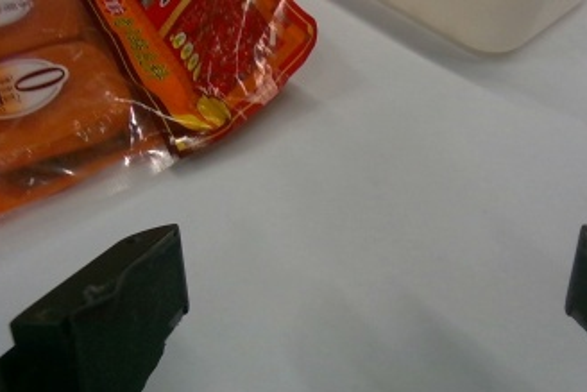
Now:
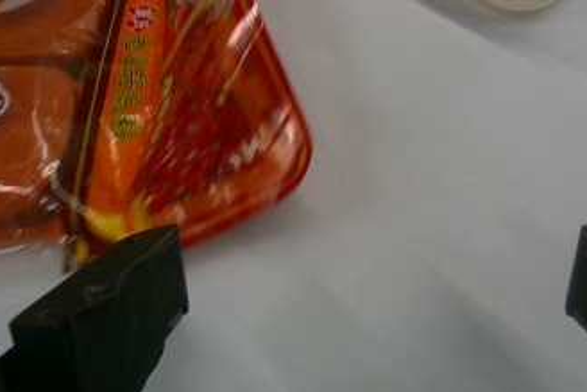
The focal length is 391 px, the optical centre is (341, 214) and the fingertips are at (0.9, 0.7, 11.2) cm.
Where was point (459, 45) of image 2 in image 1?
[436, 82]
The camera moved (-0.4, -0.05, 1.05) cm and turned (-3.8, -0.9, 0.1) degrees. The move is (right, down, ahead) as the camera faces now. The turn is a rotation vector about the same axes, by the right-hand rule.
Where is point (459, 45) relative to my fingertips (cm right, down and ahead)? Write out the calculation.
Same point in image 1: (436, 82)
Lens distortion: small
With the camera's turn undone = (436, 82) rotated by (3.8, 0.9, -0.1) degrees = (445, 52)
Shift in x = 445 - 459 = -14 px
Pixels from centre = 445 - 341 = 104 px
Depth = (focal length × move right - pixels from centre × move ahead) / shift = (391 × (-0.4) - 104 × 1.05) / (-14) = (-156.4 - 109.2) / (-14) = -265.6 / (-14) = 19.0 cm
Right of the camera = (x - centre x) × depth / focal length = (459 - 341) × 19.0 / 391 = 5.7 cm
Down from the camera = (y - centre y) × depth / focal length = (45 - 214) × 19.0 / 391 = -8.2 cm
Offset = (right, down, depth) - fingertips = (5.7, -8.2, 19.0) - (0.9, 0.7, 11.2) = (4.8, -8.9, 7.8) cm
Between the fingers? no
